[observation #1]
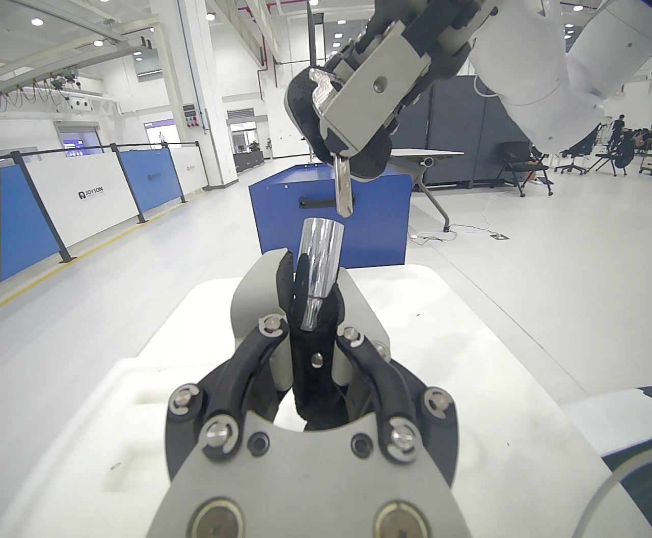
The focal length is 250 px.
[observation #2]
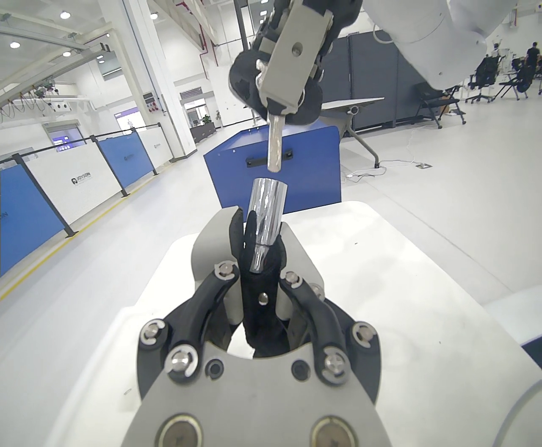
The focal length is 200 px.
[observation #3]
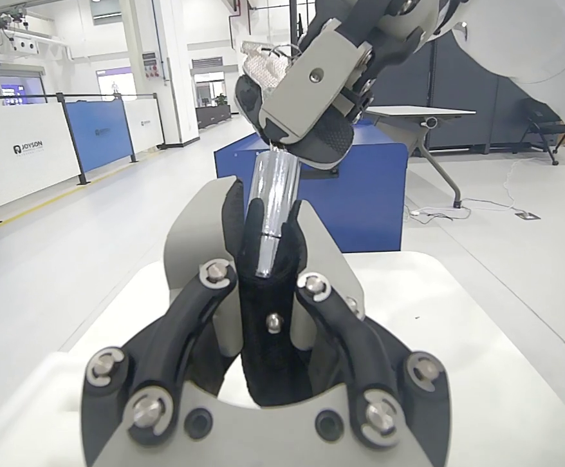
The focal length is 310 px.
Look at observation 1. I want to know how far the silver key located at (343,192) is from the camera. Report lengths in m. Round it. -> Depth: 0.1 m.
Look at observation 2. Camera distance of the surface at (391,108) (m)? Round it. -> Around 3.7 m.
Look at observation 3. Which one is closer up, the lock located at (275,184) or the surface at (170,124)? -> Looks like the lock located at (275,184).
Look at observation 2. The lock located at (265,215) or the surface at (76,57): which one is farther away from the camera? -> The more distant is the surface at (76,57).
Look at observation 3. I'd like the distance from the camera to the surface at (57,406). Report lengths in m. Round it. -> About 0.3 m.
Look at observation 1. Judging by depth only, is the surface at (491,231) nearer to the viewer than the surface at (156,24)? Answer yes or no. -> Yes.
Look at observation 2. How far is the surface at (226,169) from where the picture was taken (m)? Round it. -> 0.6 m or so.
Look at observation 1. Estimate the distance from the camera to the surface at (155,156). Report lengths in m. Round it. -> Somewhere near 4.3 m.
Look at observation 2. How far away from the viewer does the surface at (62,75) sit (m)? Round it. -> Maybe 5.0 m.
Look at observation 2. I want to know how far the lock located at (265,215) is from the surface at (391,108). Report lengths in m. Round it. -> Close to 4.9 m.
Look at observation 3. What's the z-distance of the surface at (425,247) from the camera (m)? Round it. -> I'd estimate 2.0 m.
